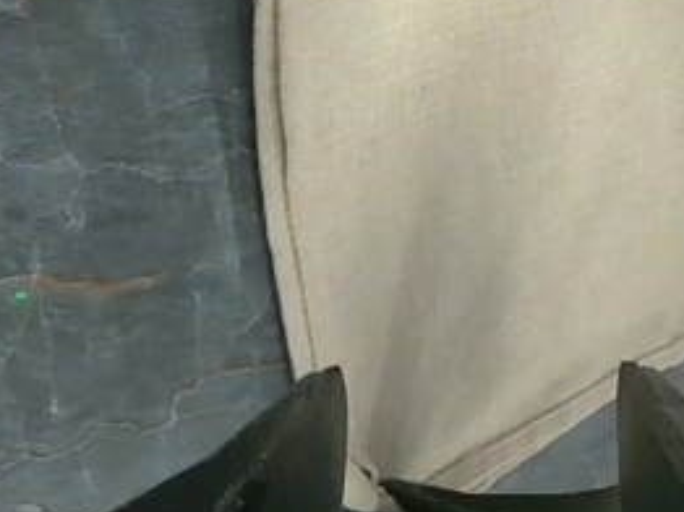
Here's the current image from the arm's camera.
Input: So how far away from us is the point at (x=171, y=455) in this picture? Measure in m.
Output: 0.284 m.
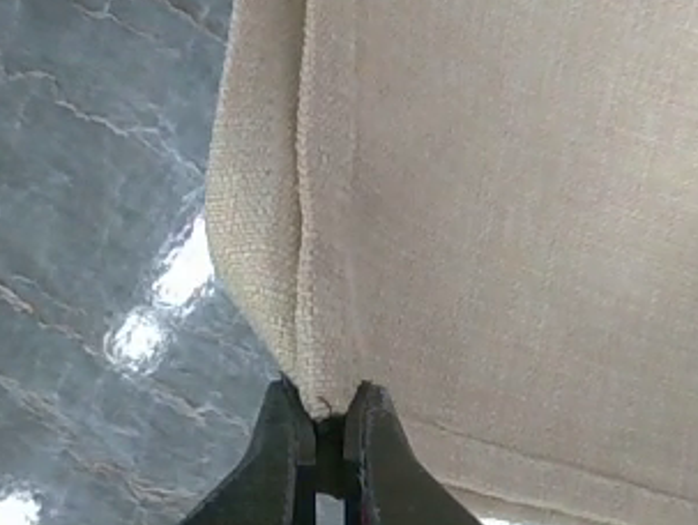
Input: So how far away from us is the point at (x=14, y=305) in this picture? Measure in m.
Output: 0.256 m.
